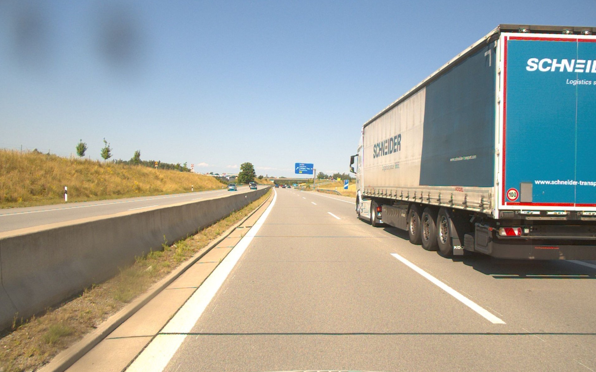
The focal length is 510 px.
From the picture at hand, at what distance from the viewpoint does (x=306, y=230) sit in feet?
56.5

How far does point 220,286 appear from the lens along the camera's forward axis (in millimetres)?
7722

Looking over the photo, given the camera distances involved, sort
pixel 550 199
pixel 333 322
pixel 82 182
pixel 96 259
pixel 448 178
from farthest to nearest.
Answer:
pixel 82 182, pixel 448 178, pixel 96 259, pixel 550 199, pixel 333 322

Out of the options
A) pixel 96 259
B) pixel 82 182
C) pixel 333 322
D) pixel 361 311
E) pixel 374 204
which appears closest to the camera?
pixel 333 322

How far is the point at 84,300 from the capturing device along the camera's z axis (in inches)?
255

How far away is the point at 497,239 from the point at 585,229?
1.71 meters

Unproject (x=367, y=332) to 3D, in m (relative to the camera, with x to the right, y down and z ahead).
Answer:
(0.72, 1.46, 5.27)

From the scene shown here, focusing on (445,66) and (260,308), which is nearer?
(260,308)

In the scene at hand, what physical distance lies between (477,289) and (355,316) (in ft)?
8.23

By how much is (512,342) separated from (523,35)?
14.3ft

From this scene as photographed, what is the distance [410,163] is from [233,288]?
776cm

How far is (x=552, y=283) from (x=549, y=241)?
1094 millimetres

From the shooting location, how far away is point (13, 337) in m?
4.88

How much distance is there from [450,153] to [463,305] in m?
4.64

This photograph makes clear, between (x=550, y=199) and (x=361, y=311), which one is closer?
(x=361, y=311)

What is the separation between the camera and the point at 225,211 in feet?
74.1

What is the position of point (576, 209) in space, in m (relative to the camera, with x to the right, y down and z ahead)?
(4.12, 0.34, 7.47)

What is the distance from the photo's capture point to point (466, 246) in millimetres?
9951

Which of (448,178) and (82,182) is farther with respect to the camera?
(82,182)

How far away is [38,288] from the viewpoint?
5.78 meters

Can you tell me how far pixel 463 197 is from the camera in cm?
970

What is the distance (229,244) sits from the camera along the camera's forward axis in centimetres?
1335

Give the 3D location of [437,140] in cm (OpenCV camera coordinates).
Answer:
(319, -99, 1152)
